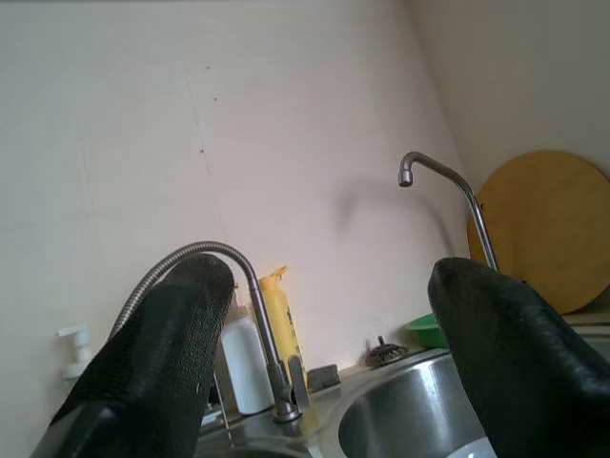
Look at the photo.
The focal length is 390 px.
> Find a tap and give the pixel.
262,317
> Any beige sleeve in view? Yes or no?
no
